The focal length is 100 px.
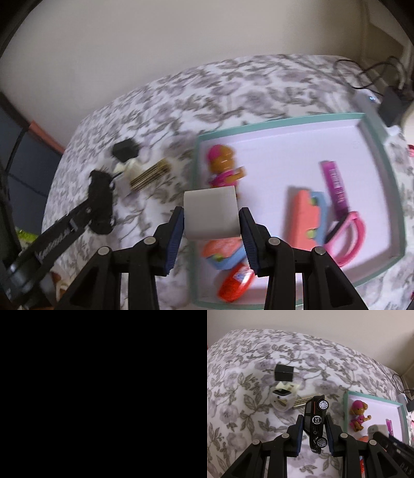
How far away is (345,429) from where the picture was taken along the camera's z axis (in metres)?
0.205

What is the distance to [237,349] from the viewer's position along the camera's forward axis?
12.66 inches

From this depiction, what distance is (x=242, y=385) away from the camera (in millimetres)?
237

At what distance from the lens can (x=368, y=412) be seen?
252mm

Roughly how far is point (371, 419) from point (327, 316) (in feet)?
1.542

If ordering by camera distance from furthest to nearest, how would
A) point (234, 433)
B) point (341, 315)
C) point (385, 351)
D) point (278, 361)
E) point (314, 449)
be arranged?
1. point (385, 351)
2. point (341, 315)
3. point (278, 361)
4. point (234, 433)
5. point (314, 449)

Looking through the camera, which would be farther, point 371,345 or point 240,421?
point 371,345

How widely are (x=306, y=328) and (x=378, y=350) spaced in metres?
0.415

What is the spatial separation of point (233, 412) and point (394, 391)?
622 millimetres

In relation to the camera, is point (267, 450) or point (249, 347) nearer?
point (267, 450)

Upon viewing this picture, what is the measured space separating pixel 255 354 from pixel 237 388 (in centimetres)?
16.3

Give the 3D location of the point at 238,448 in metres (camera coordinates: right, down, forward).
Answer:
(-0.169, 0.125, 0.152)

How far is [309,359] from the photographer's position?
1.090ft

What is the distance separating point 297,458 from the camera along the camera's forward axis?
17.2 cm

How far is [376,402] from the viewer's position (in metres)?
0.272

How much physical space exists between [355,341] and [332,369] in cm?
26.0

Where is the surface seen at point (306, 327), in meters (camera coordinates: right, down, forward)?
(-0.024, -0.345, 0.415)

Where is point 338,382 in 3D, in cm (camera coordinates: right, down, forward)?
(8.7, -3.5, 29.5)

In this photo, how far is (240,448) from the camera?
0.505ft

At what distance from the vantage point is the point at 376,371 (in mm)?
377

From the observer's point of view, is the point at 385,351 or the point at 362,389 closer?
the point at 362,389

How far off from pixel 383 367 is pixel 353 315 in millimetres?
328

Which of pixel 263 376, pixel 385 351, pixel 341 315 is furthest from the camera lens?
pixel 385 351
